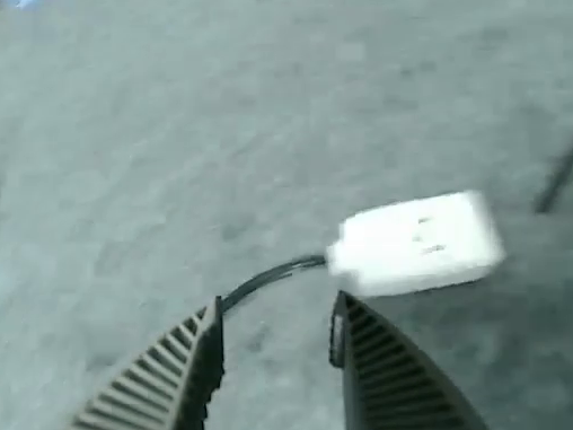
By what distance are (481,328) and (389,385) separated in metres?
0.090

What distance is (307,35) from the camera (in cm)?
21.8

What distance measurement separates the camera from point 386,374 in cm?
9.9

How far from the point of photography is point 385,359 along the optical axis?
104 millimetres

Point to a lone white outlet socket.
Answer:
[420,244]

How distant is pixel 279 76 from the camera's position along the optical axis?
0.216 metres

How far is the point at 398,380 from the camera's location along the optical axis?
9.7 centimetres

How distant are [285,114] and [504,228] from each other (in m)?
0.094

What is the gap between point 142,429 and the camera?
0.083 meters

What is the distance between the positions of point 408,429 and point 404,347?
2.6 centimetres

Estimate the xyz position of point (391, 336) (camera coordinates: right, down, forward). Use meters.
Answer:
(0.023, 0.026, 0.112)

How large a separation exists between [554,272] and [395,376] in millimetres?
102

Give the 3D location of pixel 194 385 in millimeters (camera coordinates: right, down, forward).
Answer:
(-18, 33, 97)

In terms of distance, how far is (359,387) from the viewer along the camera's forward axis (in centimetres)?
9.5

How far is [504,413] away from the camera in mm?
166
